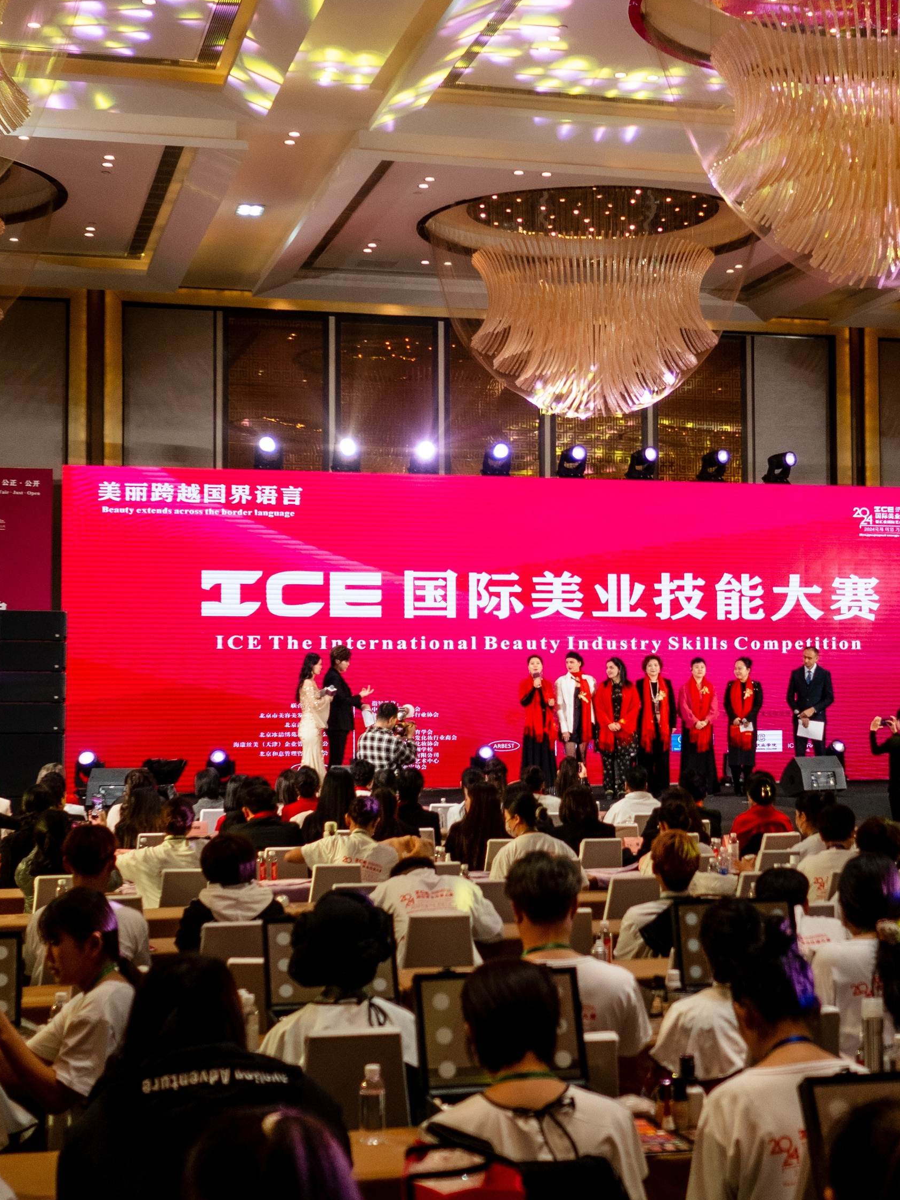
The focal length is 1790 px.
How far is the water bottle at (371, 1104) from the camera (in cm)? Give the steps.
Edges: (372, 1063), (371, 1145)
True size ≈ 18.6 cm
Size in pixels = √((372 − 371)² + (1145 − 1063)²) = 82 px
Distance from the camera = focal length × true size ÷ size in pixels = 1790 × 18.6 ÷ 82 = 406.0 cm
